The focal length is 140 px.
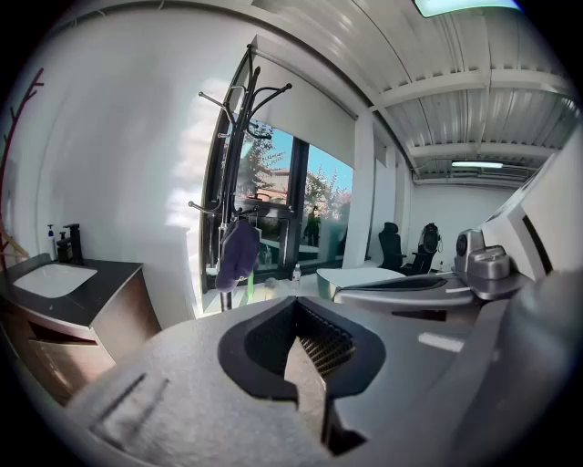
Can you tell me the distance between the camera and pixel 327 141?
1.250 meters

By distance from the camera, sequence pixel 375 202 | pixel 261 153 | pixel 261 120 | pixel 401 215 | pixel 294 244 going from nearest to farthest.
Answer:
pixel 261 120
pixel 261 153
pixel 294 244
pixel 375 202
pixel 401 215

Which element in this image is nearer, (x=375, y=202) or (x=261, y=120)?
(x=261, y=120)

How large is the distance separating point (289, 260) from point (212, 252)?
67.7cm

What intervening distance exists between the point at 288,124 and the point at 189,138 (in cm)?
80.1

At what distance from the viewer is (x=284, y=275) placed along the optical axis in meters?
1.281

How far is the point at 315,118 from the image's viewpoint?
3.697 feet

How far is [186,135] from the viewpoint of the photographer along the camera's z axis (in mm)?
489

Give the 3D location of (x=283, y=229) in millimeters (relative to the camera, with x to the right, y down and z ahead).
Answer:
(-91, -26, 1323)

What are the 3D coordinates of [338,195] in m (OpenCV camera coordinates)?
(0.542, -0.438, 1.574)

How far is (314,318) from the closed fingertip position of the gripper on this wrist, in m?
0.029

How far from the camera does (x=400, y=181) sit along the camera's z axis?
248.1 centimetres

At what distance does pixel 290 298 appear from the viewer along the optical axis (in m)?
0.098

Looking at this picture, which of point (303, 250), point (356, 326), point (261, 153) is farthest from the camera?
point (303, 250)

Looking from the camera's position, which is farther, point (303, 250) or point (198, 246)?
point (303, 250)

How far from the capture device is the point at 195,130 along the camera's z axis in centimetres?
50.8

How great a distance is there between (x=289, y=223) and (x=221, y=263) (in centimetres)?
93.5

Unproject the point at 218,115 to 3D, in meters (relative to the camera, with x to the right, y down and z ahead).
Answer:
(-0.402, -0.627, 0.550)

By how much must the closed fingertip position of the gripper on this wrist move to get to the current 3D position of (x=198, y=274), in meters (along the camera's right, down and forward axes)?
(-0.502, 0.165, 0.506)

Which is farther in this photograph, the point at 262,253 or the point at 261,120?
the point at 262,253

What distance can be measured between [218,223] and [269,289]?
649mm

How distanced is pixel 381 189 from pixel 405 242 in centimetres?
192.8

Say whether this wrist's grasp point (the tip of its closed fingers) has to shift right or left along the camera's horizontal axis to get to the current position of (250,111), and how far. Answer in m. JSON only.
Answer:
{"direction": "left", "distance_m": 0.170}

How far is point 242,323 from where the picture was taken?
2.56 inches

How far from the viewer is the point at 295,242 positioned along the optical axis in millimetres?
1235

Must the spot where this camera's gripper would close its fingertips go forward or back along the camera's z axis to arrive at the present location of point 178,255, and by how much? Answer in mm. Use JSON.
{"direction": "forward", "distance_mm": 442}

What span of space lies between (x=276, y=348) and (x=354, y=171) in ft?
6.313
